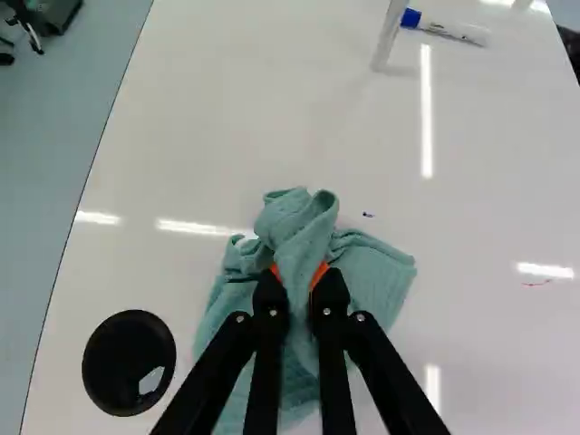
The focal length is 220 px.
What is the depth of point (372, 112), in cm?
25.5
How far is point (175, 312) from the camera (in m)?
0.20
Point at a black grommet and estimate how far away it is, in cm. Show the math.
Position in the image: (130, 363)
Opposite edges: (129, 310), (129, 416)
Apparent size = 416 - 310 = 106 px
Physical size ≈ 9.1 cm
Depth = focal length · physical size / apparent size = 220 · 9.1 / 106 = 18.9 cm
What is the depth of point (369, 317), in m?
0.12
